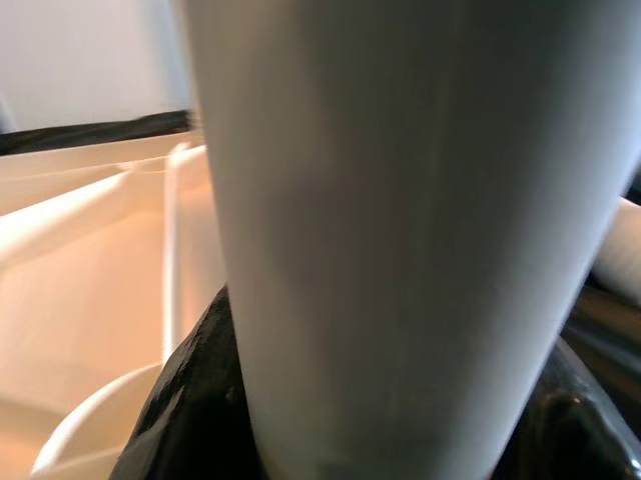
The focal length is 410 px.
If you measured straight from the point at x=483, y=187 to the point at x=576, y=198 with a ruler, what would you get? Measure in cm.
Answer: 1.3 cm
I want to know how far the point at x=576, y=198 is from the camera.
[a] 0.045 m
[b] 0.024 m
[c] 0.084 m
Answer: [a] 0.045 m
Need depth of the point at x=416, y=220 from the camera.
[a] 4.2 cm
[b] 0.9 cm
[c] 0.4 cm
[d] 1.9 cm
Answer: [a] 4.2 cm
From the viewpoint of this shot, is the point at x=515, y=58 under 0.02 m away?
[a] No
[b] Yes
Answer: [a] No
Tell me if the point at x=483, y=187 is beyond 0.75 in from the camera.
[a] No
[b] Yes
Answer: [b] Yes
